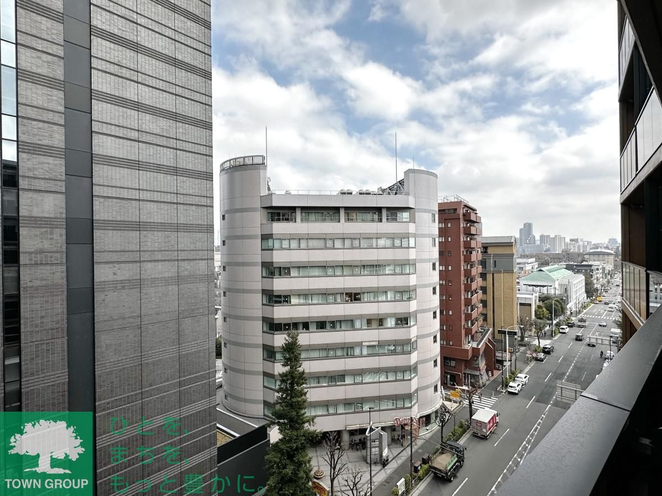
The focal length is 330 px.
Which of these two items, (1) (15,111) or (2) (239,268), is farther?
(2) (239,268)

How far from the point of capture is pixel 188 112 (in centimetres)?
1105

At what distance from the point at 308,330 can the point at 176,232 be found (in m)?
11.5

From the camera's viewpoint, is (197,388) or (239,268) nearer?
(197,388)

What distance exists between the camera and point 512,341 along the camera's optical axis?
40.6 metres

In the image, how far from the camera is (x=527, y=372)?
33.7 meters

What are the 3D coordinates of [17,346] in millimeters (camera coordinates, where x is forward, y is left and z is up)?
(7664, 7210, -2268)

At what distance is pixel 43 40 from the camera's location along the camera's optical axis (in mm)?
8078

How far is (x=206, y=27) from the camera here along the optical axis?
38.0ft

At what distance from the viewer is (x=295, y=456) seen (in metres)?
13.0

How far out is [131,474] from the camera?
30.9 ft

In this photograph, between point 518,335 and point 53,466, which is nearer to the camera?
point 53,466

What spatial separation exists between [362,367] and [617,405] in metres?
20.1

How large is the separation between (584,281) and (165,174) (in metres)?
86.4

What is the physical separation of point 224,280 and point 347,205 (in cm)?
930

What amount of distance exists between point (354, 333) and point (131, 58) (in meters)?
16.9

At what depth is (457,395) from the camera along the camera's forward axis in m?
27.2

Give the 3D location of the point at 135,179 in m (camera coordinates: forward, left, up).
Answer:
(9.87, 5.78, 2.04)

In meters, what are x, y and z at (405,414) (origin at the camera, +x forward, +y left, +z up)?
(20.80, -4.64, -10.39)

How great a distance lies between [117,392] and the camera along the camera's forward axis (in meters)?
9.21

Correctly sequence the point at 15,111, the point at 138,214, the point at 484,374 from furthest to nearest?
the point at 484,374 > the point at 138,214 > the point at 15,111

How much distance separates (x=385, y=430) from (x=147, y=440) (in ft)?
50.4

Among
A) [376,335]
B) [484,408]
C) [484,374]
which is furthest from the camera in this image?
[484,374]
